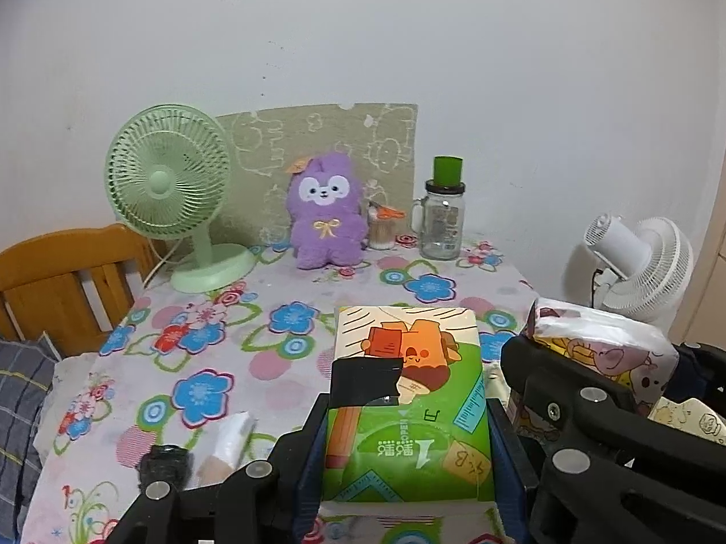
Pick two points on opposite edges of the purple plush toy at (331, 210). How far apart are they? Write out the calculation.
Real span: about 12.5 cm
Opposite edges: (290, 215), (360, 207)
Span in pixels = sqrt((360 - 290)^2 + (215 - 207)^2) = 70 px
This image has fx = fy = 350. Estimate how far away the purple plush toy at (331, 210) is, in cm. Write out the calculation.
Depth = focal length * real span / span in pixels = 350 * 12.5 / 70 = 62.5 cm
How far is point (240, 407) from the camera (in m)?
0.34
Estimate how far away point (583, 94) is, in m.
0.62
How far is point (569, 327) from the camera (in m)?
0.10
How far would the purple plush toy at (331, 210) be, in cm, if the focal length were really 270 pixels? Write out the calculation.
Depth = focal length * real span / span in pixels = 270 * 12.5 / 70 = 48.2 cm
